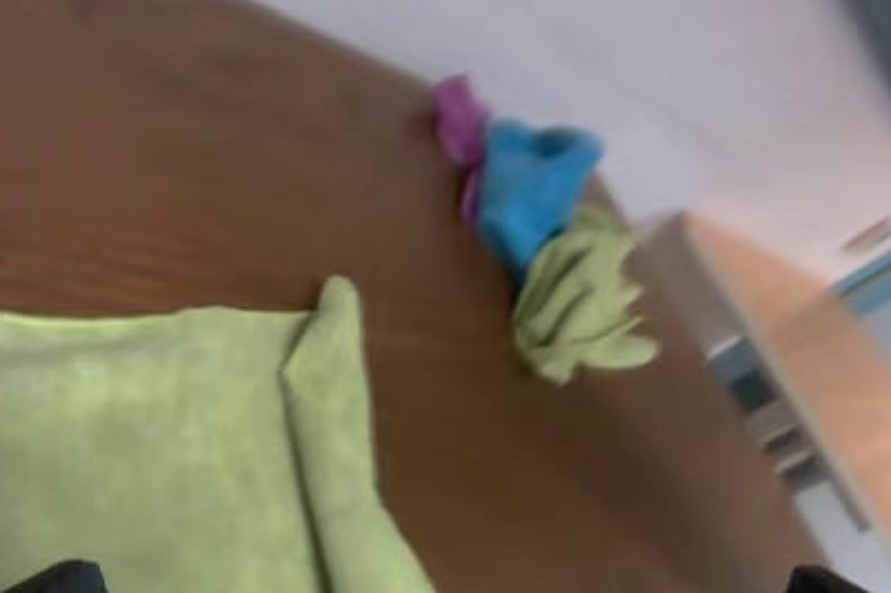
Input: How broad is the fabric at (543, 163) (mm)? A rough figure will do.
Output: 92
